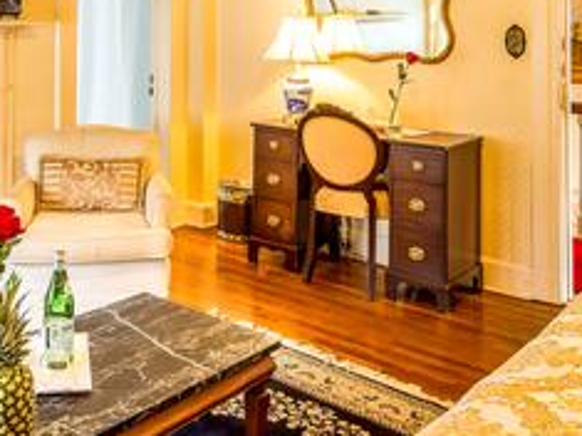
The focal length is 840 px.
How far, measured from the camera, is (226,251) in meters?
5.56

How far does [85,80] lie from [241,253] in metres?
2.70

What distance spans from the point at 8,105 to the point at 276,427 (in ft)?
9.13

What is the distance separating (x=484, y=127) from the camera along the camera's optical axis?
496cm

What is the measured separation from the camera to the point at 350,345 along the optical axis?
3.91 meters

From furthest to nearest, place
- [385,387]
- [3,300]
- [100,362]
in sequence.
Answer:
[385,387], [100,362], [3,300]

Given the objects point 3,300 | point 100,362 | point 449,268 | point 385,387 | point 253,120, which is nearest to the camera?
point 3,300

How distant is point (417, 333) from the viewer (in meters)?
4.15

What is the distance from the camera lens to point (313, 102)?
558cm

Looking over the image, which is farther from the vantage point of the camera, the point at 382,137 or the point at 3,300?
the point at 382,137

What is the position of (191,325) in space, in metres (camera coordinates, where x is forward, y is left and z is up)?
(2.68, 0.32, -0.35)

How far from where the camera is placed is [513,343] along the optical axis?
408 centimetres

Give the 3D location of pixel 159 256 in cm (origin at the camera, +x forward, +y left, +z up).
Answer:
(402, 64, -19)

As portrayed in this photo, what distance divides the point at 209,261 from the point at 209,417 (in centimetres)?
232

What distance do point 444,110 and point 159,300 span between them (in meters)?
2.72

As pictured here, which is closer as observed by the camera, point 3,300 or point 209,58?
point 3,300

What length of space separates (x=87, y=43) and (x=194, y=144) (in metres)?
1.80

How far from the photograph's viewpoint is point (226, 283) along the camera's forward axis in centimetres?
483

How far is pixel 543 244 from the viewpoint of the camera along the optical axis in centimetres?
476

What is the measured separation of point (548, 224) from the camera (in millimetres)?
4726

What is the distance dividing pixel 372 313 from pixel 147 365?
2.23 meters

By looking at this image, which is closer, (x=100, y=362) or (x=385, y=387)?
(x=100, y=362)

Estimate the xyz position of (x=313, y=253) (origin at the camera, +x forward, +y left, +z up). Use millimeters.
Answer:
(4946, -119, -218)
